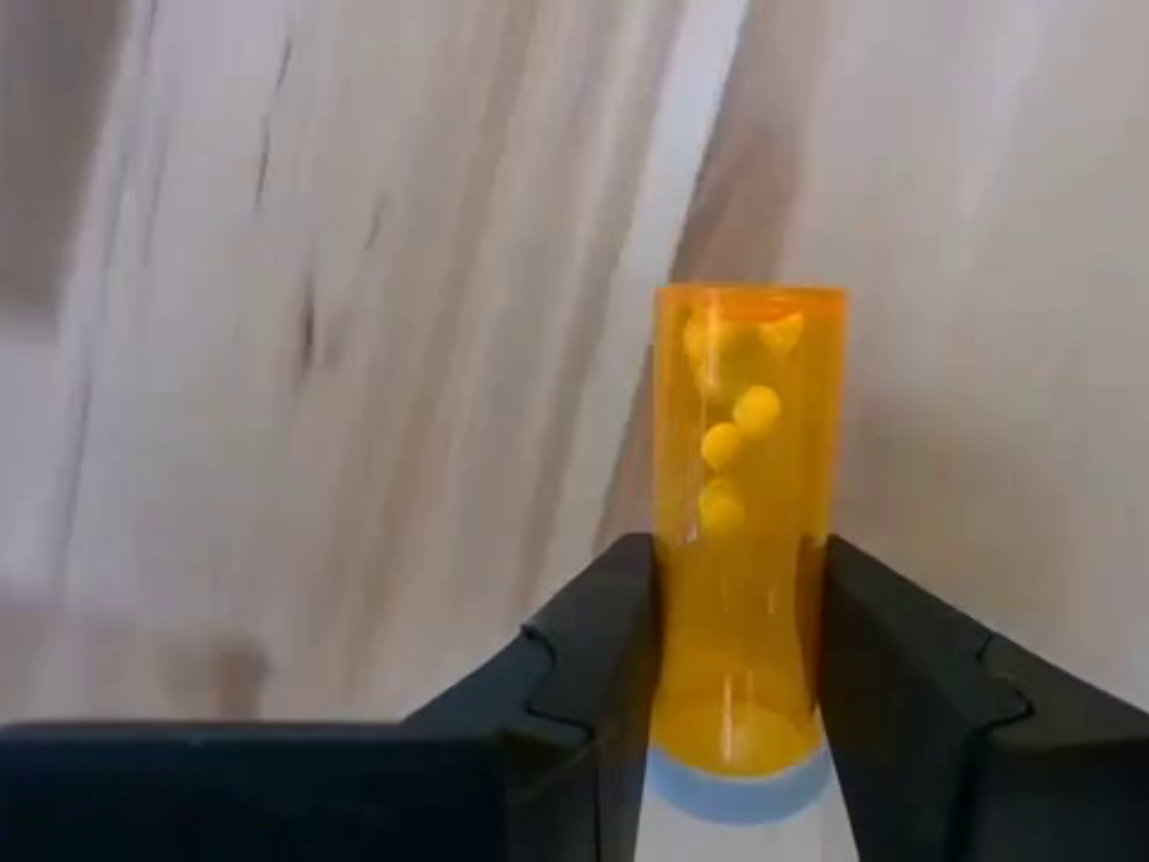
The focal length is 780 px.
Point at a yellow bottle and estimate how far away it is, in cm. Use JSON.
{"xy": [750, 338], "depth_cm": 8.9}
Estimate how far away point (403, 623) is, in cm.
12.3
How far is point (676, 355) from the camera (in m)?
0.09
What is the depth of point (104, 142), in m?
0.11
